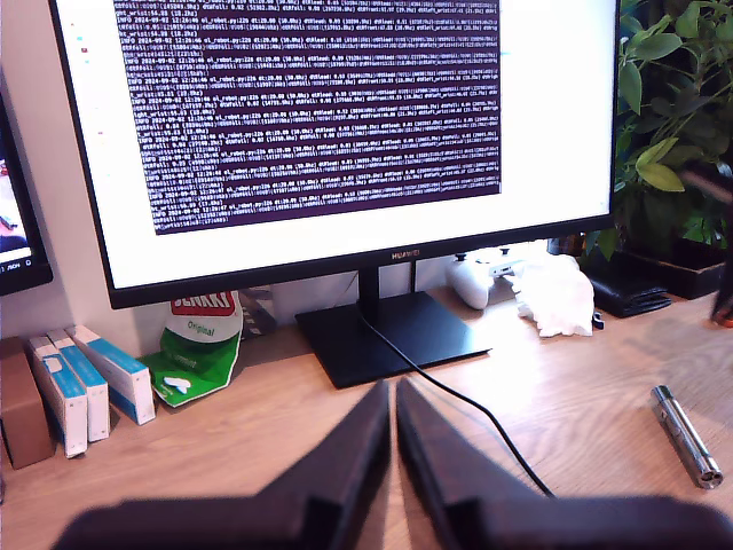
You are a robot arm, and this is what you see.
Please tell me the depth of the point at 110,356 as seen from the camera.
0.487 m
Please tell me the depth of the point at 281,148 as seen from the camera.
0.467 m
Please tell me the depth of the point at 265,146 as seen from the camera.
0.462 m
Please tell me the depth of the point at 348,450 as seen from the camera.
0.093 m
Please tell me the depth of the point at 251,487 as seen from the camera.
0.396 m
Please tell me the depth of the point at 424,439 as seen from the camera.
0.097 m
